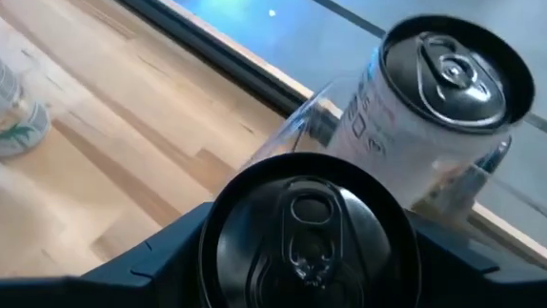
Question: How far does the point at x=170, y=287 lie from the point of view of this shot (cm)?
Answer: 6.6

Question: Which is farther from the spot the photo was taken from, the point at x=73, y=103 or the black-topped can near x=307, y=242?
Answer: point at x=73, y=103

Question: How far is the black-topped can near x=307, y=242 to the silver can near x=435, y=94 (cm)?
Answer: 6.6

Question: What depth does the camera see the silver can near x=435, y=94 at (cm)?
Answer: 10.2

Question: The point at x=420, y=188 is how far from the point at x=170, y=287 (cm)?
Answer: 10.1

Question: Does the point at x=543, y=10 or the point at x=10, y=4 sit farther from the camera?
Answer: point at x=543, y=10

